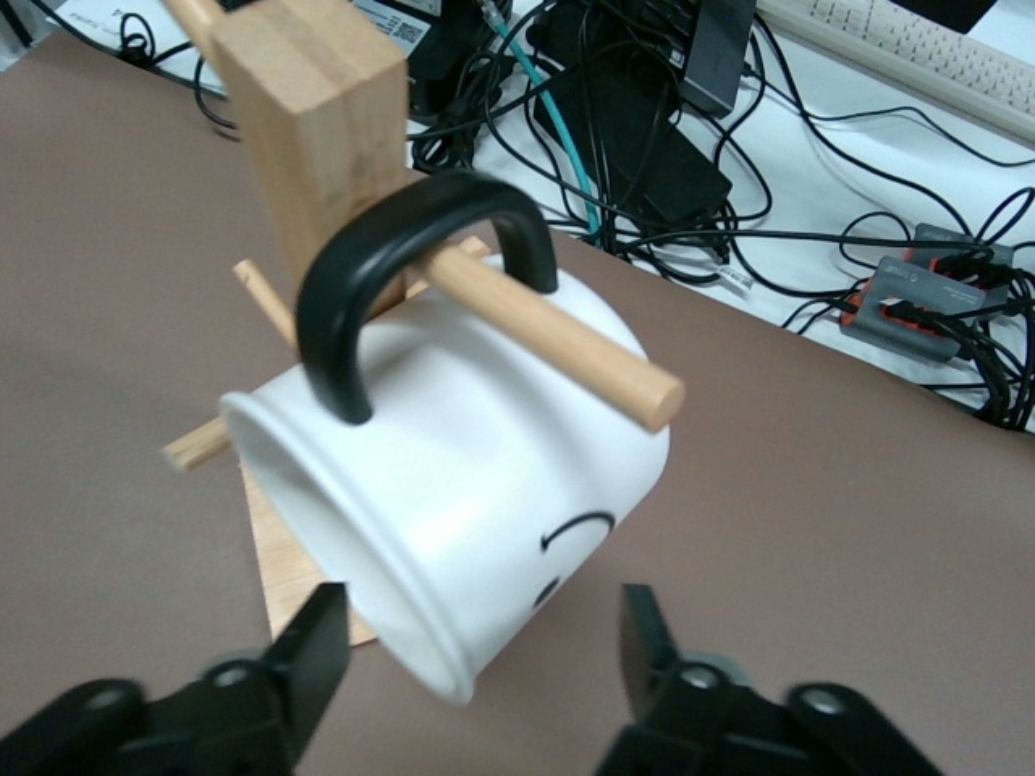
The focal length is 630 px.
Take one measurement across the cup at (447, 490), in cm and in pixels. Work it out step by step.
Physical size ≈ 8.4 cm
Opposite edges: (280, 376), (571, 575)
Size in pixels = √((571 - 280)² + (575 - 376)²) = 353 px
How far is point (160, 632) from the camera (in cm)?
36.7
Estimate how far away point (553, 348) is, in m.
0.107
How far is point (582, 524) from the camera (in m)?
0.149
